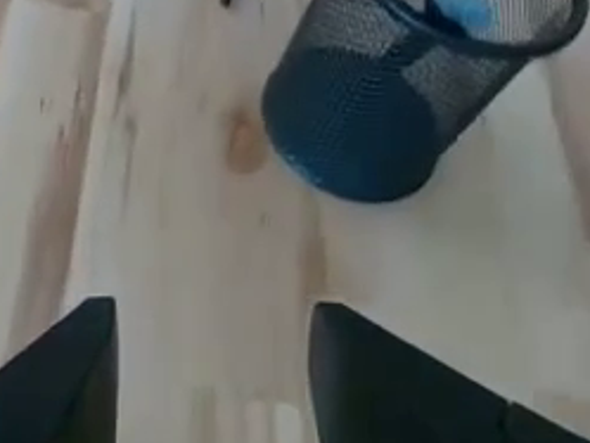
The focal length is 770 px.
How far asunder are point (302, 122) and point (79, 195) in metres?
0.094

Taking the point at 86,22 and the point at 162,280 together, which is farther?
the point at 86,22

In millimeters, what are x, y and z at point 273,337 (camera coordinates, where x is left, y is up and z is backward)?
(9, -42, -284)

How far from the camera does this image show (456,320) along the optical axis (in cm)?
31.6

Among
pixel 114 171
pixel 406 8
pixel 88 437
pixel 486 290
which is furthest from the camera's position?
pixel 486 290

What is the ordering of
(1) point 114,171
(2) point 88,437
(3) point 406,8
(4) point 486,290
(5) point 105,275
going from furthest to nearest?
(4) point 486,290 > (1) point 114,171 > (5) point 105,275 > (3) point 406,8 > (2) point 88,437

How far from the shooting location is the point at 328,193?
326mm

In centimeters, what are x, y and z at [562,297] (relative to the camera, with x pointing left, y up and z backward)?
(-10.8, -3.1, -34.1)

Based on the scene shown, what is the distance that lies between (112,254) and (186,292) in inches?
1.20

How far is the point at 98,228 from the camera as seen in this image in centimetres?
28.1

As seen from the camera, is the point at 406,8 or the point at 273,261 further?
the point at 273,261

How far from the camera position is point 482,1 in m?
0.230

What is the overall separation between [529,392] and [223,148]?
0.151 meters

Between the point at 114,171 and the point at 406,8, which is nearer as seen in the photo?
the point at 406,8

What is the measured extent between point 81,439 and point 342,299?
23.4 centimetres

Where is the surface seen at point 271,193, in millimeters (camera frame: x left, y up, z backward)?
(11, 12, -317)

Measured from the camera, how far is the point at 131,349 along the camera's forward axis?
0.263 meters

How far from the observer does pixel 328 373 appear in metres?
0.100

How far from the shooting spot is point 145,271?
279 millimetres

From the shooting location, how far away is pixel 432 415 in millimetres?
76

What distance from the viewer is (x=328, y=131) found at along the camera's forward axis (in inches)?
12.06

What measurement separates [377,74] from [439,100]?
2.4 centimetres

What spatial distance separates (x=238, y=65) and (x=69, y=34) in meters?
0.076
